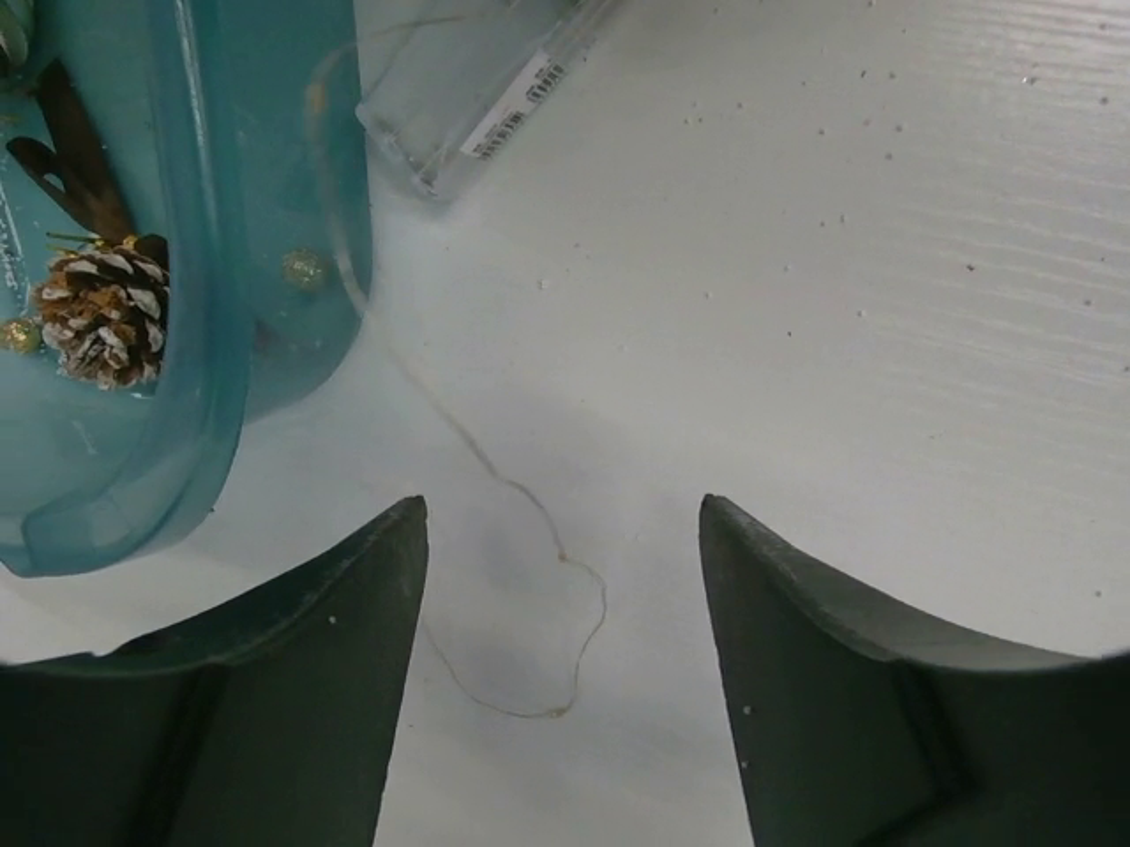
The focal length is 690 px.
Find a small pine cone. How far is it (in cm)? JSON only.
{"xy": [103, 295], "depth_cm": 20.9}
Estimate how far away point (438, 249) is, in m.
0.201
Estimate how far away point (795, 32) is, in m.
0.157
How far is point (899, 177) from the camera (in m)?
0.154
